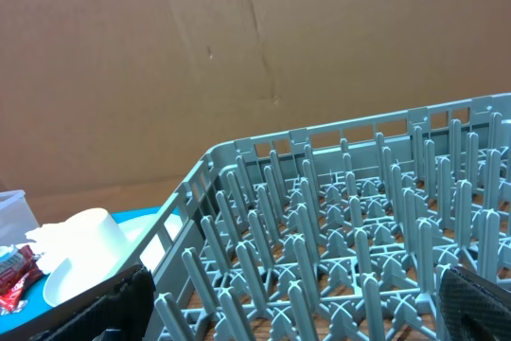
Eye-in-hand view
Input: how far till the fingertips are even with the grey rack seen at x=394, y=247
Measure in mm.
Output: Close to 201mm.
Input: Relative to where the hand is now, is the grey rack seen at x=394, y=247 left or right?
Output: Right, no doubt.
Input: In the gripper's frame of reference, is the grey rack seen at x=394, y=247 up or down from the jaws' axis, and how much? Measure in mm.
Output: Move 148mm down.
